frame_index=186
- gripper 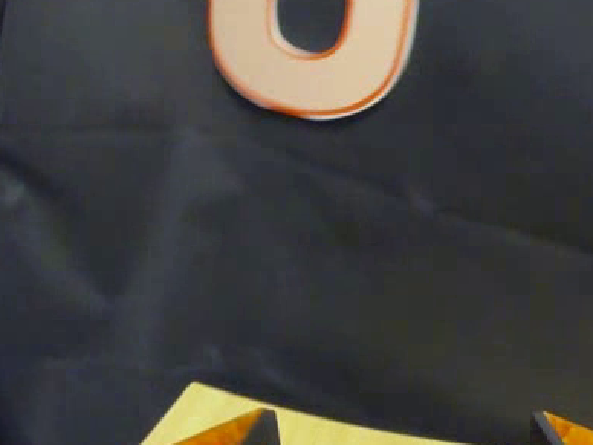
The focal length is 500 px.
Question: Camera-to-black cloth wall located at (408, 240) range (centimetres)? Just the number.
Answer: 49.8

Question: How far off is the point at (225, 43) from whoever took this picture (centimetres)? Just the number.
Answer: 51.6

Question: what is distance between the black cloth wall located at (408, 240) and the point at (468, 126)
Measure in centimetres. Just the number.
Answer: 15.1

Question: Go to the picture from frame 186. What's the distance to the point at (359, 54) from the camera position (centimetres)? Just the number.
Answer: 44.9

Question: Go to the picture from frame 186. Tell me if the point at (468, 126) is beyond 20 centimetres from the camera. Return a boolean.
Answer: true

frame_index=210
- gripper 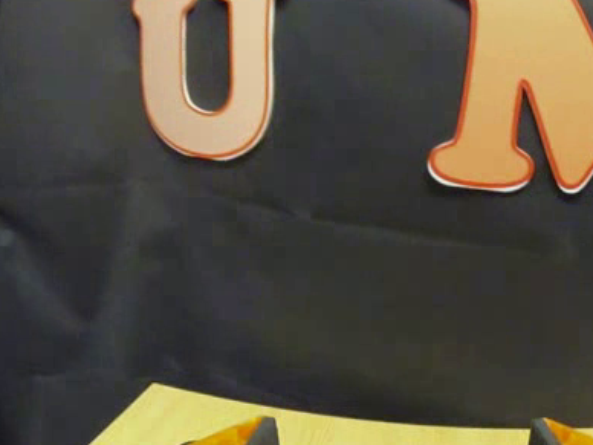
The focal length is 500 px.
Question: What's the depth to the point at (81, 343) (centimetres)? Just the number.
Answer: 84.6

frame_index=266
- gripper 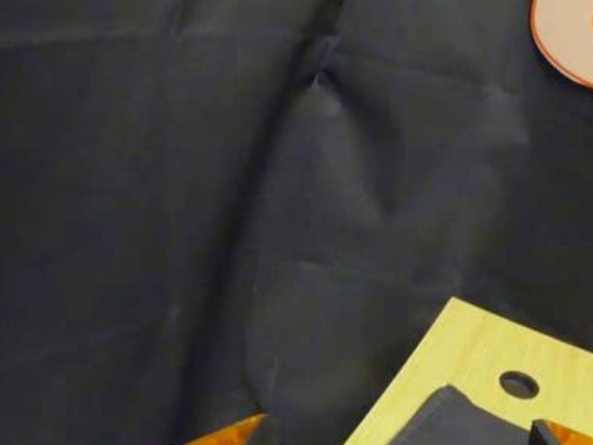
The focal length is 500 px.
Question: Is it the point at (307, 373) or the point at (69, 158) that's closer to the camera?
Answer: point at (69, 158)

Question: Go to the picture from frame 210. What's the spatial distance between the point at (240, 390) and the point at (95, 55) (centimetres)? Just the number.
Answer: 66.3

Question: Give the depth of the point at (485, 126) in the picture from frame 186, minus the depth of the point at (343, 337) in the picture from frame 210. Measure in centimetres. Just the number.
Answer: -25.7

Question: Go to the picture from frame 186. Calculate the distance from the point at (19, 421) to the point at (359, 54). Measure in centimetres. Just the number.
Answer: 83.7

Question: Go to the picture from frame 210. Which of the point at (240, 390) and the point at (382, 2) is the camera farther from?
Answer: point at (240, 390)

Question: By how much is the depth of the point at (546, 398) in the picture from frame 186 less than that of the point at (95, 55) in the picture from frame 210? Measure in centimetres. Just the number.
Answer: 20.9

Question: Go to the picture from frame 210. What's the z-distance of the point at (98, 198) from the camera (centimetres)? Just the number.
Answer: 78.0

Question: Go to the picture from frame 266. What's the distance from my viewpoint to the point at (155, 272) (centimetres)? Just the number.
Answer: 62.7

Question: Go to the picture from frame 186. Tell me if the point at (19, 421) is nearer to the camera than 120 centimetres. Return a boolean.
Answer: true

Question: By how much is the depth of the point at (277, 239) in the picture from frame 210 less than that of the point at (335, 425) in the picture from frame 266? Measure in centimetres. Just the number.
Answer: 25.1

